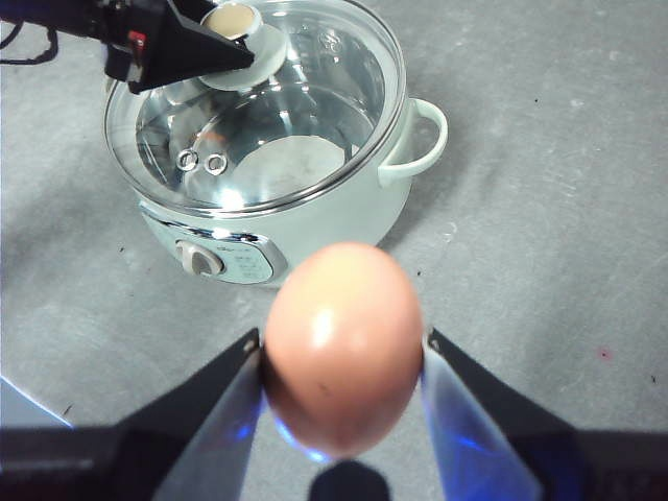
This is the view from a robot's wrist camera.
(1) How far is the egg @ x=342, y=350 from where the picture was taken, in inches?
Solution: 4.2 in
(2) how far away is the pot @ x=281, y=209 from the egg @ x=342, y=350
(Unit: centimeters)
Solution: 22.2 cm
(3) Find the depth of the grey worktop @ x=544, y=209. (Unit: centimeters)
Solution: 44.4 cm
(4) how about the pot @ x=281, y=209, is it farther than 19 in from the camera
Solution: No
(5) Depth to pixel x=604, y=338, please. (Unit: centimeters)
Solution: 38.1 cm
